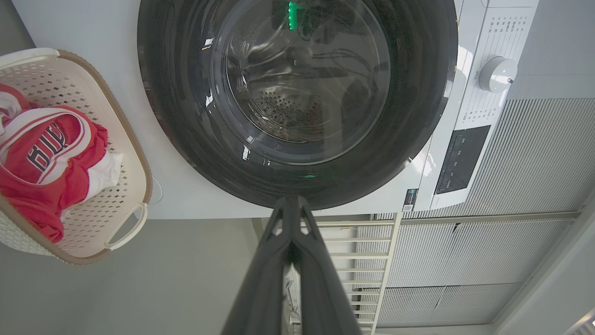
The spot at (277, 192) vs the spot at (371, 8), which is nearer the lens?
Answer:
The spot at (371, 8).
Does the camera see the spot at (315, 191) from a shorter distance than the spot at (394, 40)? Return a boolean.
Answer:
False
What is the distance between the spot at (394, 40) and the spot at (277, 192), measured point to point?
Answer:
340 mm.
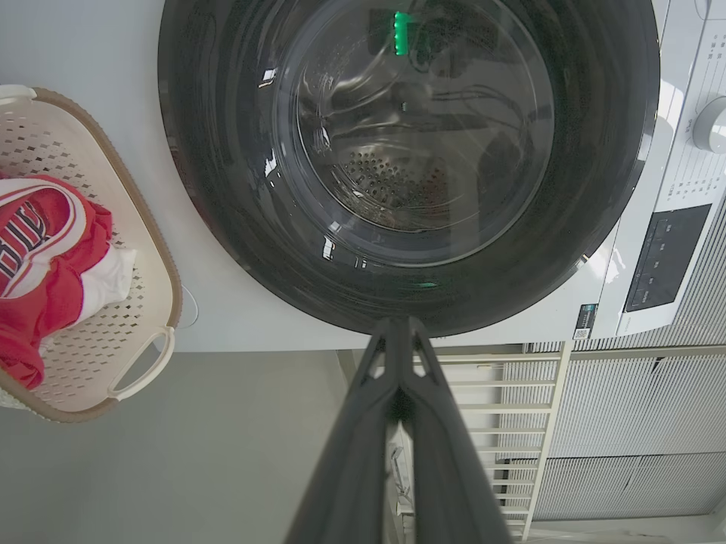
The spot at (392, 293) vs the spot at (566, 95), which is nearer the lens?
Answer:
The spot at (566, 95).
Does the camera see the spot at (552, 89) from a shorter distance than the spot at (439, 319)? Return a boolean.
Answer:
True
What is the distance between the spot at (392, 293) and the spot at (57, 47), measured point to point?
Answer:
477 mm.
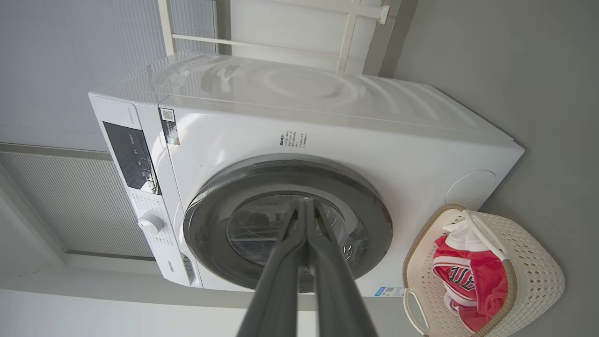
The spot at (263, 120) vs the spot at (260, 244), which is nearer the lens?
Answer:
The spot at (263, 120).
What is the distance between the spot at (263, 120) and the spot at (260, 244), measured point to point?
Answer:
387 mm.
